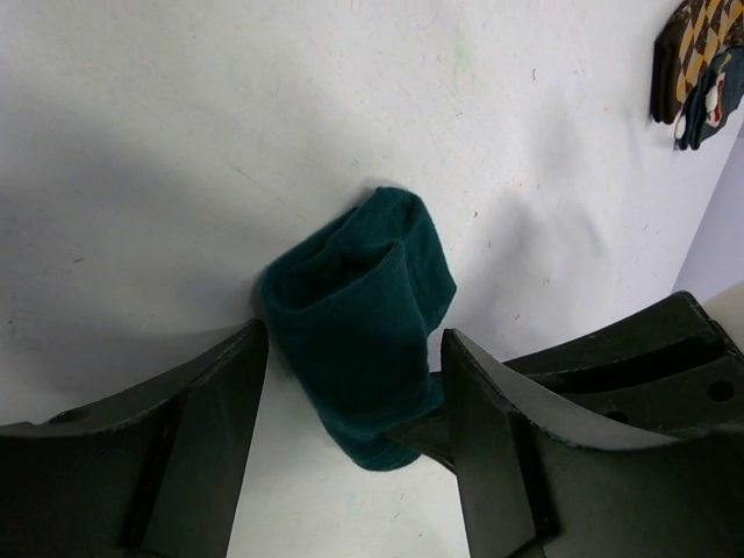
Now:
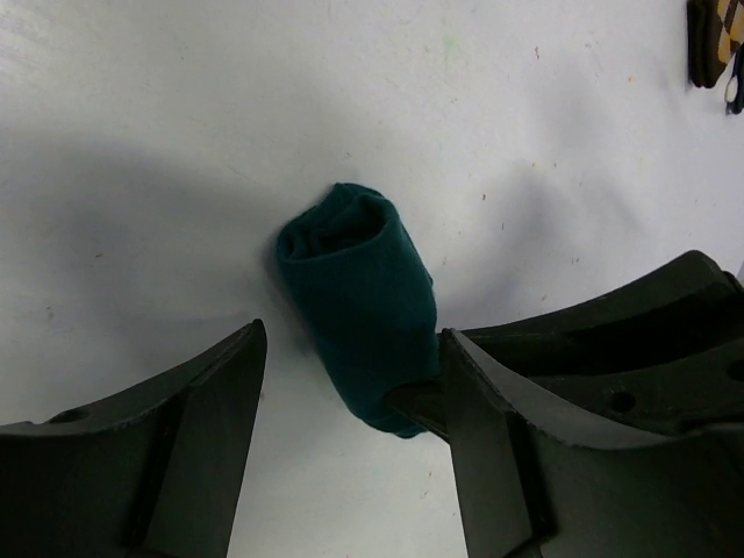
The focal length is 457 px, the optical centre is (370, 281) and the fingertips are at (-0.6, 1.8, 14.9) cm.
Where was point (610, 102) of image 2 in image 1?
[588, 129]
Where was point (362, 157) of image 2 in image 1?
[368, 165]
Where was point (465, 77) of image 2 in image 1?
[470, 91]
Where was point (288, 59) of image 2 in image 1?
[306, 52]
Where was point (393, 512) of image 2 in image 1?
[365, 537]
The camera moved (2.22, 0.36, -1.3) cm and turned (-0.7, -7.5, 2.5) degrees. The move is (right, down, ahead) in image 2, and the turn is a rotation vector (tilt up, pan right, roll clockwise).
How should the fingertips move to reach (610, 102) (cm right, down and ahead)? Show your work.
In image 1: (588, 129)
Lens distortion: small
Corrected for the turn = (588, 129) rotated by (0.7, 7.5, -2.5) degrees = (660, 100)
Shift in x = 660 − 610 = 50 px
Pixels from centre = 660 − 370 = 290 px
Depth = (focal length × move right − pixels from centre × move ahead) ÷ shift = (457 × 2.22 − 290 × (-1.3)) ÷ 50 = (1014.54 − (-377)) ÷ 50 = 1391.54 ÷ 50 = 27.8 cm
Right of the camera ≈ 14.8 cm
Down from the camera ≈ -11.1 cm
Offset = (right, down, depth) − fingertips = (14.8, -11.1, 27.8) − (-0.6, 1.8, 14.9) = (15.4, -12.9, 12.9) cm
Between the fingers? no
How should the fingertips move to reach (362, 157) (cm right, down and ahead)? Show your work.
In image 1: (368, 165)
Lens distortion: small
Corrected for the turn = (368, 165) rotated by (0.7, 7.5, -2.5) degrees = (423, 157)
Shift in x = 423 − 362 = 61 px
Pixels from centre = 423 − 370 = 53 px
Depth = (focal length × move right − pixels from centre × move ahead) ÷ shift = (457 × 2.22 − 53 × (-1.3)) ÷ 61 = (1014.54 − (-68.9)) ÷ 61 = 1083.44 ÷ 61 = 17.8 cm
Right of the camera = (x − centre x) × depth ÷ focal length = (362 − 370) × 17.8 ÷ 457 = -0.3 cm
Down from the camera = (y − centre y) × depth ÷ focal length = (157 − 281) × 17.8 ÷ 457 = -4.8 cm
Offset = (right, down, depth) − fingertips = (-0.3, -4.8, 17.8) − (-0.6, 1.8, 14.9) = (0.3, -6.6, 2.9) cm
Between the fingers? no
